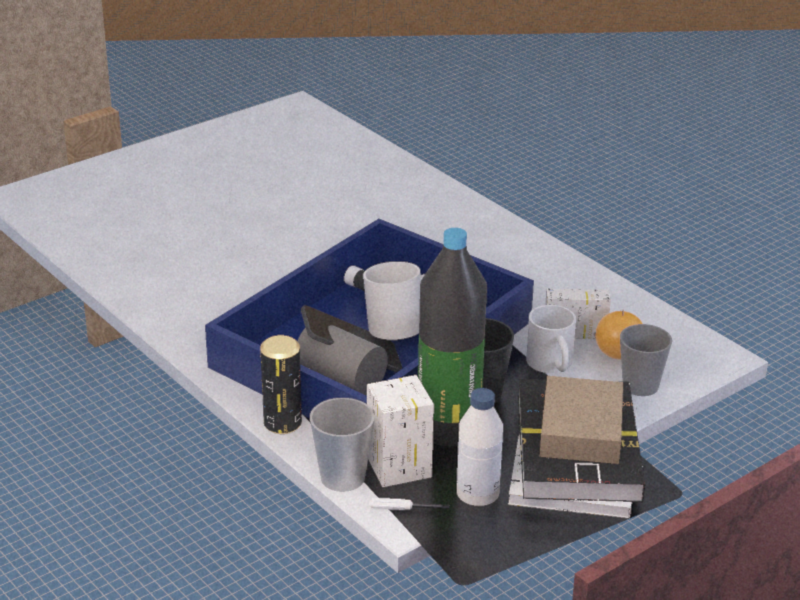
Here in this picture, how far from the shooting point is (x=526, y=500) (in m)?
2.08

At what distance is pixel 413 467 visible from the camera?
2111 mm

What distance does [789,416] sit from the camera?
3.83 meters

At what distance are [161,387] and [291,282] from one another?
5.110 feet

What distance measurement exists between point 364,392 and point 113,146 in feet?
5.67

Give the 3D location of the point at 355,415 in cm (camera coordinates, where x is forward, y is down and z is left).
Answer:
(211.3, 15.3, 5.9)

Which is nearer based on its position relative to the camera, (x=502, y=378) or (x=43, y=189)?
(x=502, y=378)

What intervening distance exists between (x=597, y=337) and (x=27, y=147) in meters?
2.10

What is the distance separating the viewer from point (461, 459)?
6.757 ft

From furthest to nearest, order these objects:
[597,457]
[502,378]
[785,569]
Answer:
1. [502,378]
2. [597,457]
3. [785,569]

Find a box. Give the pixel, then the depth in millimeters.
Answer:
(582,419), 2100 millimeters

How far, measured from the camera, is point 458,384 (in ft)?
7.00

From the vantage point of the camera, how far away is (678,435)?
375.7cm

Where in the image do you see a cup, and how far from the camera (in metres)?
[644,357], 2.244 metres

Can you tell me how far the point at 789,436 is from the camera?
3.76 metres

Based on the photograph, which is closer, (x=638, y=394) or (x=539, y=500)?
(x=539, y=500)

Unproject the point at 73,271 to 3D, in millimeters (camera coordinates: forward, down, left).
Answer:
(2562, -46, 523)

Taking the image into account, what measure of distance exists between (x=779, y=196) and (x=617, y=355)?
256.8 cm

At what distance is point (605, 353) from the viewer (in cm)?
235.5
